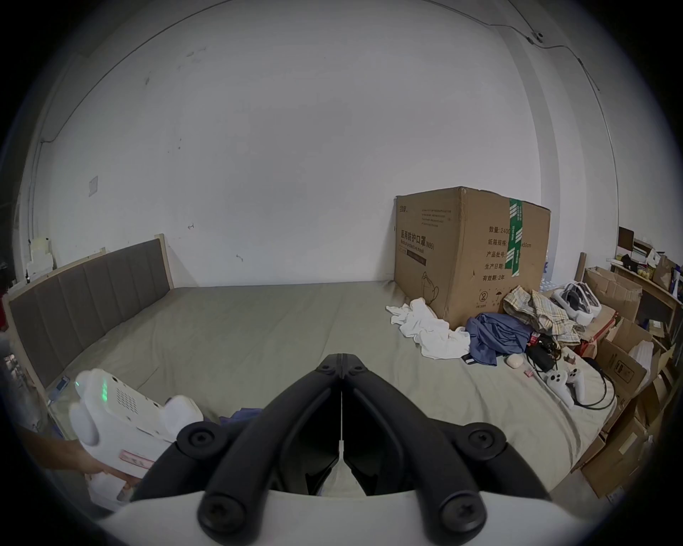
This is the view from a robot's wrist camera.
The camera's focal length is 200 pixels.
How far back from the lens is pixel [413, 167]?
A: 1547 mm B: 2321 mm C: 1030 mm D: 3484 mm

C

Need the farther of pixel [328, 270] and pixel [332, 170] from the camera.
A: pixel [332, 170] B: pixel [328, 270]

B

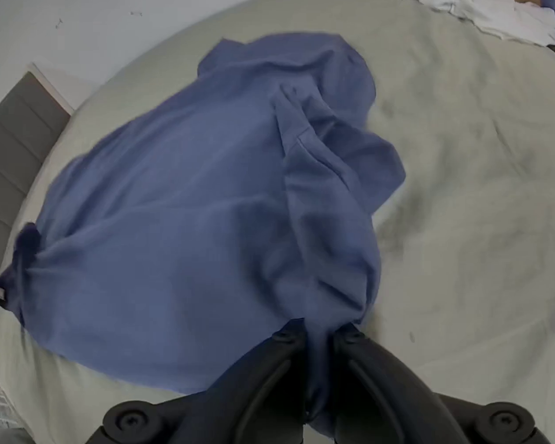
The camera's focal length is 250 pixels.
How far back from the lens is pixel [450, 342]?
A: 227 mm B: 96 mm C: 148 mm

B

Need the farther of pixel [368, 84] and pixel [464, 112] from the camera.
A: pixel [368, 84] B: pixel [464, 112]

A

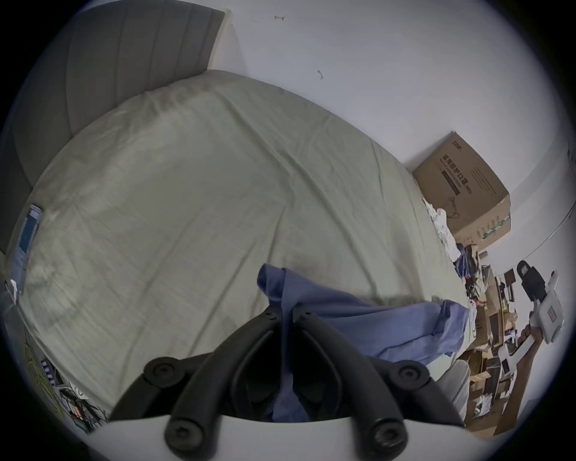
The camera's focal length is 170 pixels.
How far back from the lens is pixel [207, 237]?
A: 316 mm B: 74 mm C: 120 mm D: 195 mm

D

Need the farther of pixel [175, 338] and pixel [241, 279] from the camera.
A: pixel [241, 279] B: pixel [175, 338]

A

